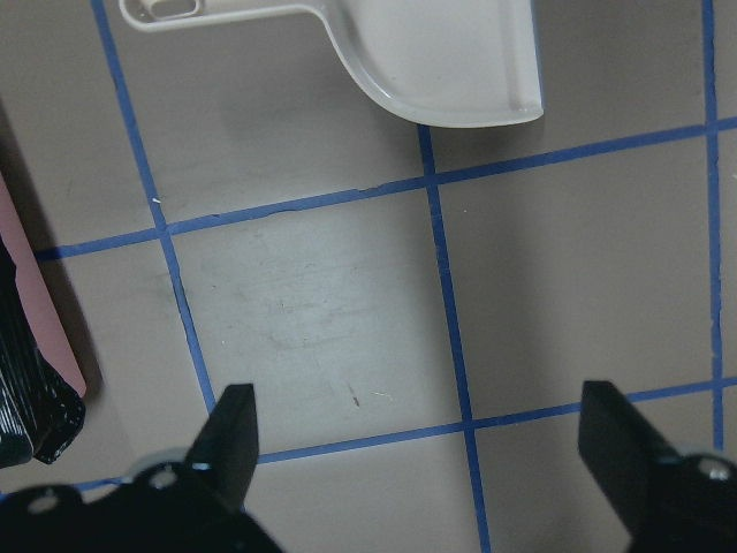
Along the camera's viewing axis, the dustpan located at (448,57) is 0.413 m out.
Along the camera's viewing axis, the surface at (83,242) is 0.456 m out.
Along the camera's viewing axis, the surface at (278,399) is 0.484 m out.
Along the camera's viewing axis, the surface at (519,44) is 0.413 m out.
Along the camera's viewing axis, the surface at (450,513) is 0.502 m out.
Along the camera's viewing axis, the surface at (168,60) is 0.433 m out.
From the lens, the surface at (530,191) is about 0.460 m away.
